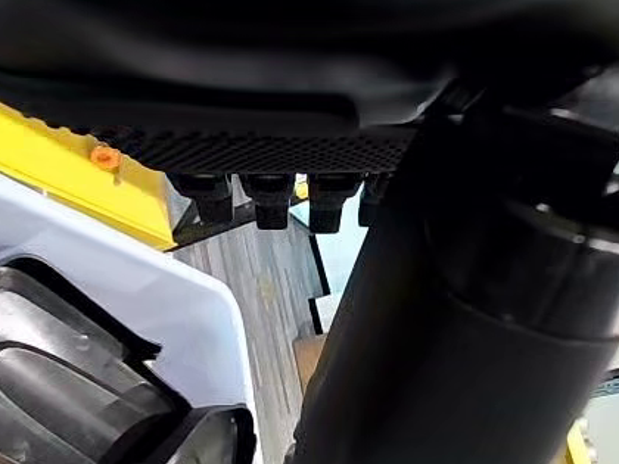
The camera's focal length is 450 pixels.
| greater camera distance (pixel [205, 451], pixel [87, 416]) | Pixel [205, 451] |
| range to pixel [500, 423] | 2.3 in |
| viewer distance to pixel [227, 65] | 2.2 in |
